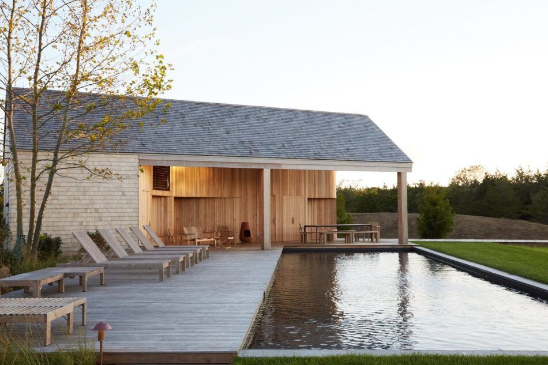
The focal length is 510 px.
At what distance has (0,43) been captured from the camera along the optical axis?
11.6 metres

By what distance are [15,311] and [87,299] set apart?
268cm

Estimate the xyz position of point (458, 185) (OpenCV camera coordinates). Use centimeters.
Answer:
(1540, 24, 4253)

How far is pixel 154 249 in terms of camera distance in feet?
41.3

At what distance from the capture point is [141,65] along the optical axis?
12.0 metres

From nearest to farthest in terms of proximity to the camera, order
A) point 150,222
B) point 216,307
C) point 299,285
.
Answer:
point 216,307 < point 299,285 < point 150,222

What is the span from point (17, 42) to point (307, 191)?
38.9 feet

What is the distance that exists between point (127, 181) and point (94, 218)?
4.56ft

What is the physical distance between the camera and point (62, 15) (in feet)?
38.5

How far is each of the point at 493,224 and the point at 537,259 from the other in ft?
59.5

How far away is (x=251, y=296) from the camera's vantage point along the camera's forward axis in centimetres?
759

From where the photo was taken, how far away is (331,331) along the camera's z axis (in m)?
6.02

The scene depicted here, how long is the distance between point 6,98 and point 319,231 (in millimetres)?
10988

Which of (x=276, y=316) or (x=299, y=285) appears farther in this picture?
(x=299, y=285)

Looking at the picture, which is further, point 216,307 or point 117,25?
point 117,25

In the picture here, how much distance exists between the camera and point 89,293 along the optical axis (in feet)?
26.5

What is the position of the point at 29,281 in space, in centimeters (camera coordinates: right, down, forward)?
(-335, 135, 701)

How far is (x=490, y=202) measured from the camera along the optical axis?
121 feet

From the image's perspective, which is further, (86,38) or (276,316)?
(86,38)

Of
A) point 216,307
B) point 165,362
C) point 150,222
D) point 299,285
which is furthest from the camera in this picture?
point 150,222

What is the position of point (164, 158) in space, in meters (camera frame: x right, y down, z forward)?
(-3.26, -0.72, 15.16)

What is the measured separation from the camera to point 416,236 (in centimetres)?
3123

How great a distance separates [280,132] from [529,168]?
3059 centimetres
